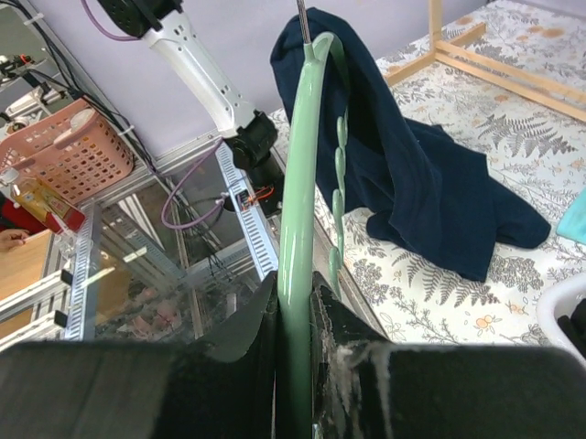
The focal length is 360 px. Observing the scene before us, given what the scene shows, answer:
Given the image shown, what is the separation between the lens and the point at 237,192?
2.473 ft

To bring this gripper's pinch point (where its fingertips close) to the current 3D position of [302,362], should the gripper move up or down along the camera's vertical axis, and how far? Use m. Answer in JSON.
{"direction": "down", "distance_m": 0.022}

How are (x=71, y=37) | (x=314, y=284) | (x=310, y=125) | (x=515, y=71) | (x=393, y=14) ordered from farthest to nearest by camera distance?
(x=393, y=14) → (x=71, y=37) → (x=515, y=71) → (x=310, y=125) → (x=314, y=284)

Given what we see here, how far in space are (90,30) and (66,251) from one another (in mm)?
472

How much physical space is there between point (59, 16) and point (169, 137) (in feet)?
1.081

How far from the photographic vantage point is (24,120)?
1165mm

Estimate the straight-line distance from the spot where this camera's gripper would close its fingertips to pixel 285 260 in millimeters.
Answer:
31

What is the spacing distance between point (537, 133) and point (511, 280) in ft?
0.971

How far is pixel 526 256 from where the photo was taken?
475mm

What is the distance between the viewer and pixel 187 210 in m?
0.952

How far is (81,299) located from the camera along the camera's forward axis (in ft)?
2.290

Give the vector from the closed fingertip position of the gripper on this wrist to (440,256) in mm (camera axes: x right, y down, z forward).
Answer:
(195, 26, 332)

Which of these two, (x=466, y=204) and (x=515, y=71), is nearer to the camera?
(x=466, y=204)

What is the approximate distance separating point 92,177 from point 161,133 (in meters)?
0.206

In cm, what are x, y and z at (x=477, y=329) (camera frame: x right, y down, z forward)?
(22.3, 13.1, 43.8)

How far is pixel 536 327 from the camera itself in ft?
1.374

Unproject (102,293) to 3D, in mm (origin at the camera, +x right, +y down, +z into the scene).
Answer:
(-415, 149, 759)

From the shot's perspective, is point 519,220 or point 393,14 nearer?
point 519,220

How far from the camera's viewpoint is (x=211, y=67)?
0.553 metres

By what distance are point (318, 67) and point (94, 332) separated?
697 mm

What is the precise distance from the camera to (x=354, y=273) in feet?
1.782

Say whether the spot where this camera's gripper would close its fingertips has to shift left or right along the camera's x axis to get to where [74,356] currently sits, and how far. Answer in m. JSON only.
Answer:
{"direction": "left", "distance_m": 0.020}

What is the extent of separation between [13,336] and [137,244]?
0.413m

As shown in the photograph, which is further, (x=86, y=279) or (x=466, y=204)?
(x=86, y=279)

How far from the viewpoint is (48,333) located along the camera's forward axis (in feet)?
2.122

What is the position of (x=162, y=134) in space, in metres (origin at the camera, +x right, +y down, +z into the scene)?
(-0.344, -0.229, 0.918)

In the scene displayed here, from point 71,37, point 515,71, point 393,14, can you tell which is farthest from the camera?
point 393,14
